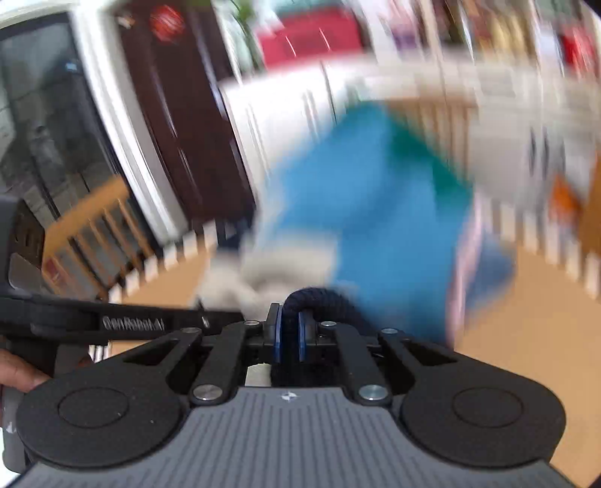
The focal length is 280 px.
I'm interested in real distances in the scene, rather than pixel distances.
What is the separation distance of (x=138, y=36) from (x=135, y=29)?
0.076m

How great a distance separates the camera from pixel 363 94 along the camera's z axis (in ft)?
2.964

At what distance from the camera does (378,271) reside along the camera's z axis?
0.205m

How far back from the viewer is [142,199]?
1.987 m

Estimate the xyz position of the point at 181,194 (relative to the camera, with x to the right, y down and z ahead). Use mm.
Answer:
(-903, -403, 2164)

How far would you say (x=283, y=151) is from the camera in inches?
45.02

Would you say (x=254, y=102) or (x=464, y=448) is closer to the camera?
(x=464, y=448)

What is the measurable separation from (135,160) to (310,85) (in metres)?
1.549

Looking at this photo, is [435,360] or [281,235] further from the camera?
[281,235]

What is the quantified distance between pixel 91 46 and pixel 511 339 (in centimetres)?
262.3

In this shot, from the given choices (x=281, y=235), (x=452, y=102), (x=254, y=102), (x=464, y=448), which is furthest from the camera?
(x=254, y=102)

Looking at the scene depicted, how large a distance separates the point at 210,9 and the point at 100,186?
1.485 m

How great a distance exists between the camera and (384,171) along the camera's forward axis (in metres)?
0.246

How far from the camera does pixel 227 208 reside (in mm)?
2120

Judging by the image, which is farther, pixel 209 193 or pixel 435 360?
pixel 209 193

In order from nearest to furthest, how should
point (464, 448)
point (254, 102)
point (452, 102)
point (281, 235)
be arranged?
point (464, 448) < point (281, 235) < point (452, 102) < point (254, 102)

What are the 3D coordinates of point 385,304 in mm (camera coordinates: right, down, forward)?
(68, 44, 189)

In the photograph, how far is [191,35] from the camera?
1324mm

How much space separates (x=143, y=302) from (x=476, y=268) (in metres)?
0.483

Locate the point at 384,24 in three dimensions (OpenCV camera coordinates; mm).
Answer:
(353, -816, 762)

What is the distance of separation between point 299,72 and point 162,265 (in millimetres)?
863

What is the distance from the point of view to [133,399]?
0.153 feet

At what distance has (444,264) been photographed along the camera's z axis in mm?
192
